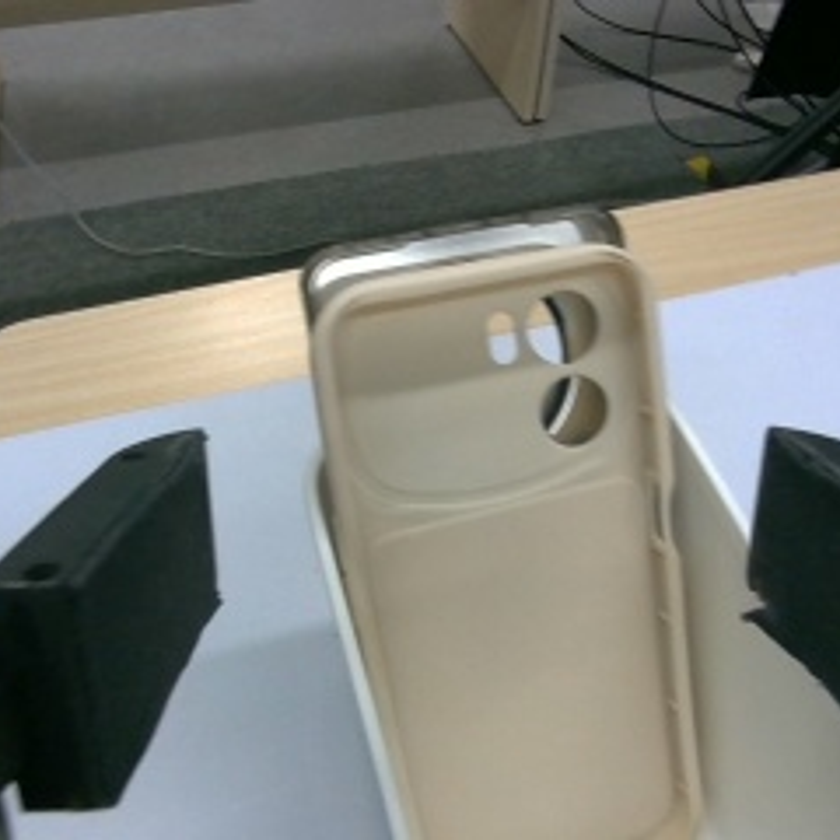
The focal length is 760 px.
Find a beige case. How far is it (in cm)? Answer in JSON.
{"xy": [498, 467], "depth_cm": 18.6}
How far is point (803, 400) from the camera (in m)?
0.329
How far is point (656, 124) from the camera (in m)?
1.764
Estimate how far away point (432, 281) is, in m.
0.169
